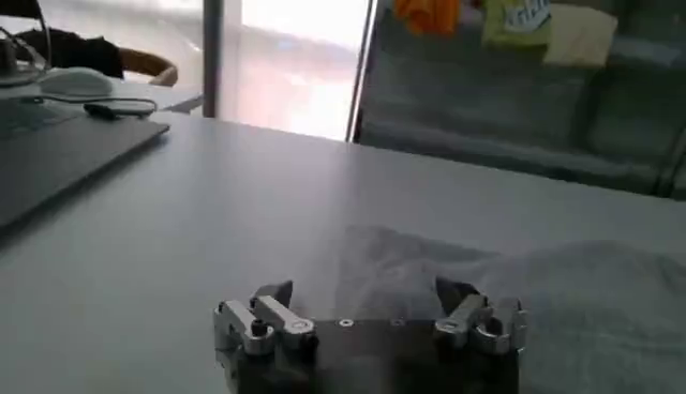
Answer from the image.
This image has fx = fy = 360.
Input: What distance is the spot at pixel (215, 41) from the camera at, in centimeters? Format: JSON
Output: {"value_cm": 159.3}
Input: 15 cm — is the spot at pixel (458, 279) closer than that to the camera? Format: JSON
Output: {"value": false}
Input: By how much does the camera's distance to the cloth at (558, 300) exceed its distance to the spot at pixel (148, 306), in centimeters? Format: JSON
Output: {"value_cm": 6.5}
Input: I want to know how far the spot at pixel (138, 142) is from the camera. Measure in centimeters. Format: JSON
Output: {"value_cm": 39.9}
